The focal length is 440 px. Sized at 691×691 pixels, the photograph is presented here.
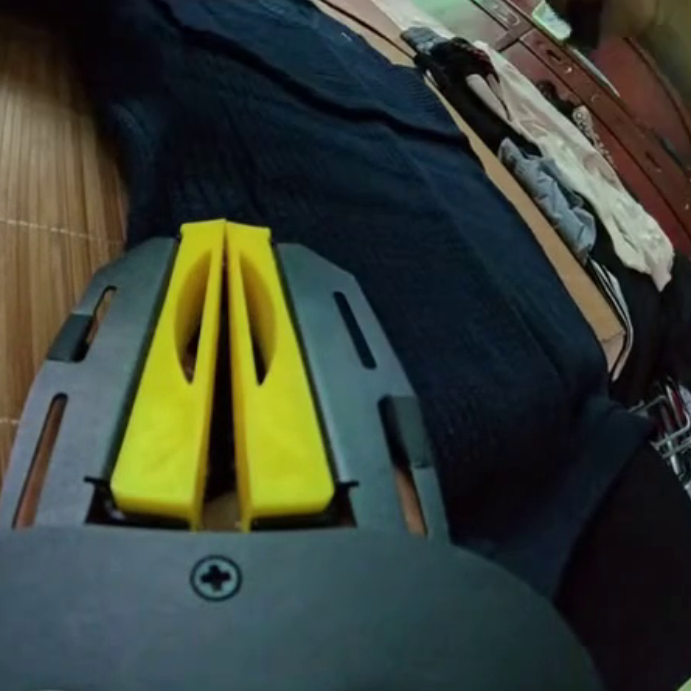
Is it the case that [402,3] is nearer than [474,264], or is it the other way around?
[474,264]

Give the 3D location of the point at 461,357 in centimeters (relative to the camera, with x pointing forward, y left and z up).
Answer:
(28.3, -7.4, -0.9)

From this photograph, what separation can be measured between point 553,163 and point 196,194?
1.055 m

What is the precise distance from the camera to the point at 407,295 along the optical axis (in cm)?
27.9

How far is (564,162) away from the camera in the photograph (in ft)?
3.392

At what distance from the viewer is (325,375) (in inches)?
3.42

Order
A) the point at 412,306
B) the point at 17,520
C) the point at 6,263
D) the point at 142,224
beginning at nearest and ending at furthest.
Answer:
the point at 17,520 < the point at 6,263 < the point at 142,224 < the point at 412,306

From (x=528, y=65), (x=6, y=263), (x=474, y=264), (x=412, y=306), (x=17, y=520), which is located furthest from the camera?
(x=528, y=65)

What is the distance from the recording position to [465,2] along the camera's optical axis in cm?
168.1

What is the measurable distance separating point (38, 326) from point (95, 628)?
11.9cm

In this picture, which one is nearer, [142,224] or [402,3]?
[142,224]

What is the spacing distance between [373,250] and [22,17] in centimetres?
28.7

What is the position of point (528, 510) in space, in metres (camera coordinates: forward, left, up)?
(0.309, -0.136, -0.121)

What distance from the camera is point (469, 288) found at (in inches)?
13.93

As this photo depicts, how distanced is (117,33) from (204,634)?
12.59 inches

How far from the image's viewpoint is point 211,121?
23.4cm

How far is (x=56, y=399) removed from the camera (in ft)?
0.225

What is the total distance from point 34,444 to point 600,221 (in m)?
1.208

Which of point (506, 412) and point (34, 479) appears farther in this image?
point (506, 412)

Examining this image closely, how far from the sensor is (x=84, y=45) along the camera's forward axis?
201 millimetres

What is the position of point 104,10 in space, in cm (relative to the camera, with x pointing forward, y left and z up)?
(21.3, 16.0, 23.5)

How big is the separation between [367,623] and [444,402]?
19.7 cm

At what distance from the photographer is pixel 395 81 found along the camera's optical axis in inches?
23.60
